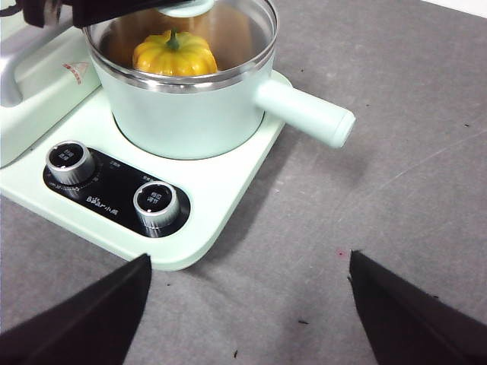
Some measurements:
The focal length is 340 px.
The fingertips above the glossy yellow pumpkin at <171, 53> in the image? No.
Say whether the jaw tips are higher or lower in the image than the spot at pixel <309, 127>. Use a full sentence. The jaw tips are lower in the image.
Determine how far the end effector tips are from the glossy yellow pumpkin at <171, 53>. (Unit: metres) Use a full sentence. The Euclidean distance from the gripper fingertips to the glossy yellow pumpkin at <171, 53> is 0.258 metres.
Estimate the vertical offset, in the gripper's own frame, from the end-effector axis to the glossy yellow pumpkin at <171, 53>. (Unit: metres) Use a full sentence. The up/down offset of the glossy yellow pumpkin at <171, 53> from the tool axis, in gripper coordinates, is 0.067 metres up.
